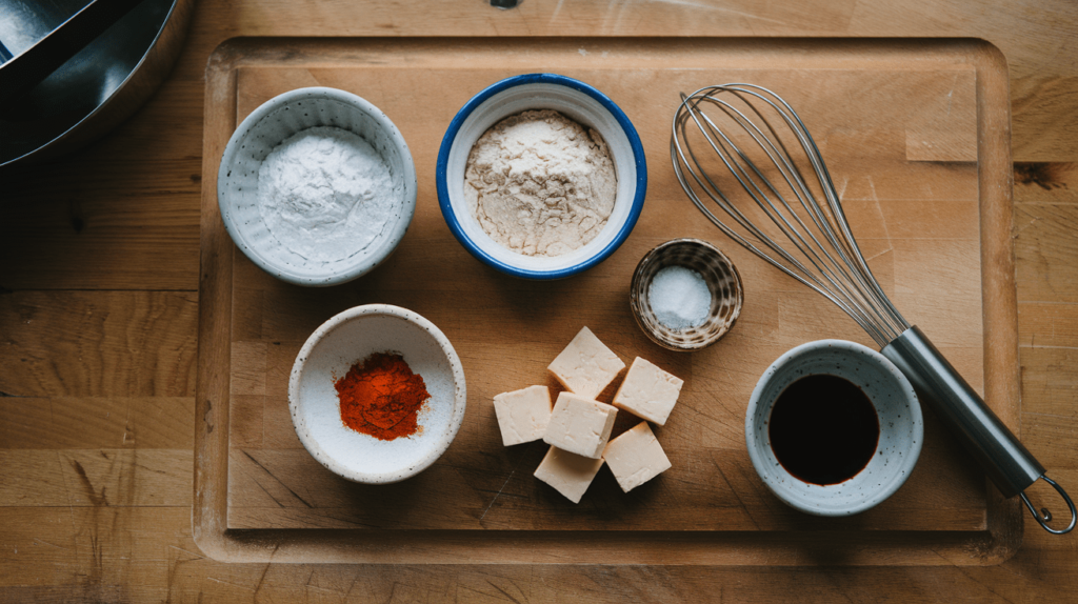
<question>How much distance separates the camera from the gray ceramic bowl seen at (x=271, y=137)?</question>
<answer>Approx. 35.1 cm</answer>
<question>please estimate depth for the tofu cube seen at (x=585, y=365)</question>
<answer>Approx. 35.7 cm</answer>
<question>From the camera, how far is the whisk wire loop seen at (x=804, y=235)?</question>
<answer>Approx. 37.6 cm</answer>
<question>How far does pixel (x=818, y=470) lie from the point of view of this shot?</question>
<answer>Approx. 34.6 cm</answer>
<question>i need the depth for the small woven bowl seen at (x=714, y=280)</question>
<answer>Approx. 36.2 cm</answer>
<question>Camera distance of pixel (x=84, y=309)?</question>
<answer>Approx. 37.5 cm</answer>
